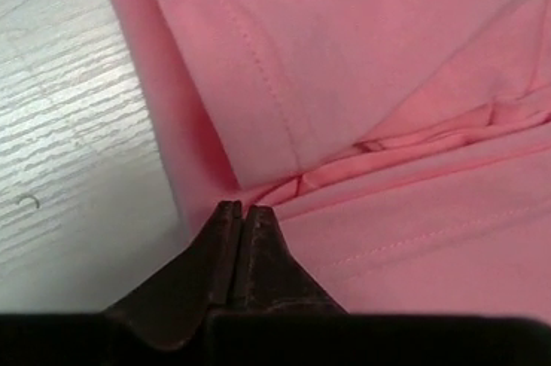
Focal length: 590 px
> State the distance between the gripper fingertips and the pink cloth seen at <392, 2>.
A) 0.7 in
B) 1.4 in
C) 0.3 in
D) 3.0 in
D
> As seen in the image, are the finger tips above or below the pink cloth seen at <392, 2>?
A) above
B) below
B
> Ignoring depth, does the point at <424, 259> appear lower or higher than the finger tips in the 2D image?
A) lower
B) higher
A
